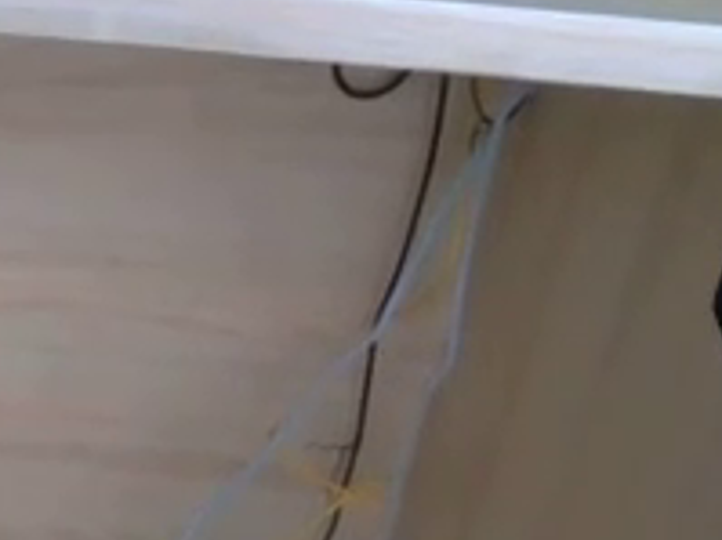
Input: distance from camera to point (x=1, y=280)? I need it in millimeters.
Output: 835 millimeters
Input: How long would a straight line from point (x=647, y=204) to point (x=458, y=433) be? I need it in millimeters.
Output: 300 millimeters
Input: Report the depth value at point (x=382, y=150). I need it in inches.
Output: 31.9 inches
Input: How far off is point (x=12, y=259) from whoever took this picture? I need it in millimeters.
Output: 827 millimeters
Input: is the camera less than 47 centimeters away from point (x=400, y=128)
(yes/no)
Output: No
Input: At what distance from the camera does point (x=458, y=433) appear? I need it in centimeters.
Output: 83.7 centimeters
